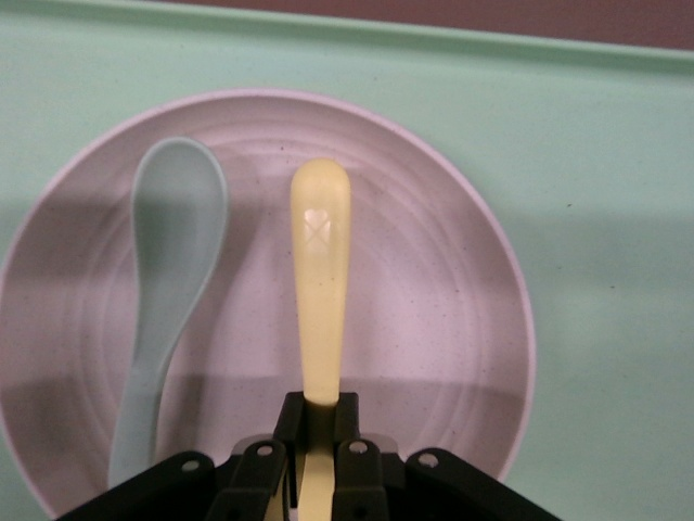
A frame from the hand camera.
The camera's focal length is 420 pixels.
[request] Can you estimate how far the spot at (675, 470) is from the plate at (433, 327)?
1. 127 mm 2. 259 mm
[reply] 1. 127 mm
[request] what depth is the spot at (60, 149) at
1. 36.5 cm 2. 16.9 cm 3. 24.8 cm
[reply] 2. 16.9 cm
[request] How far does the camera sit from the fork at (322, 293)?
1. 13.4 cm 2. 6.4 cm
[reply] 1. 13.4 cm
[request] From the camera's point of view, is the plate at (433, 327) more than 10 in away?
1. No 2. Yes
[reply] 1. No
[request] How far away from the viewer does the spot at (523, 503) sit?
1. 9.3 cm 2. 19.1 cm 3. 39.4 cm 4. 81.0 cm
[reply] 1. 9.3 cm
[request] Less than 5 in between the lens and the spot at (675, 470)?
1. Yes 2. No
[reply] 2. No
